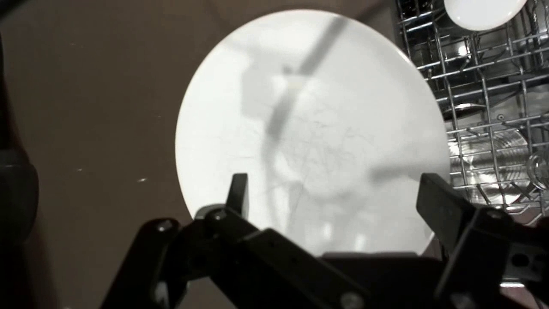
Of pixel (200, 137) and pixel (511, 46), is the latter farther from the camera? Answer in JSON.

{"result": true}

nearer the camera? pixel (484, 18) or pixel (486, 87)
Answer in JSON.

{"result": "pixel (484, 18)"}

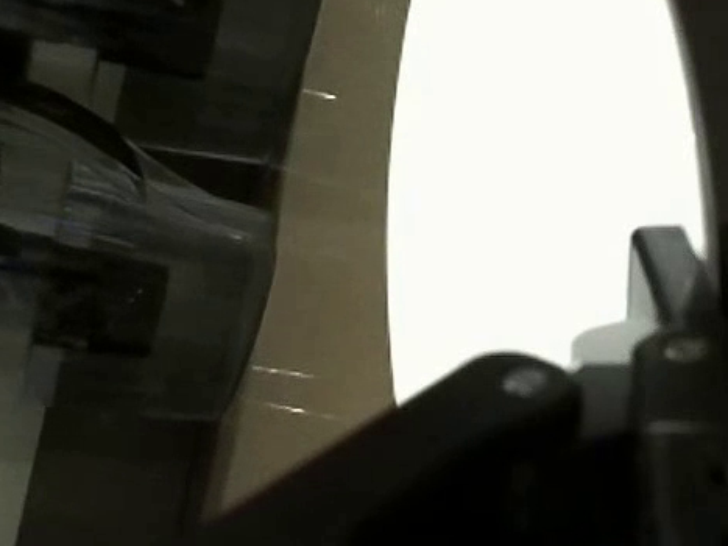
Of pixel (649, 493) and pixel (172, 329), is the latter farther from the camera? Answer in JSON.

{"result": true}

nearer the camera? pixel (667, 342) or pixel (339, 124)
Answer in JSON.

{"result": "pixel (667, 342)"}

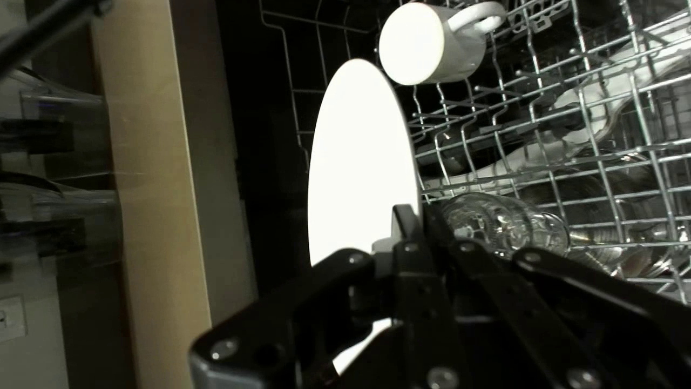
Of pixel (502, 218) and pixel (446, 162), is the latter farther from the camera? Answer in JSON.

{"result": true}

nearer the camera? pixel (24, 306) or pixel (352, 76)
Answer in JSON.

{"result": "pixel (352, 76)"}

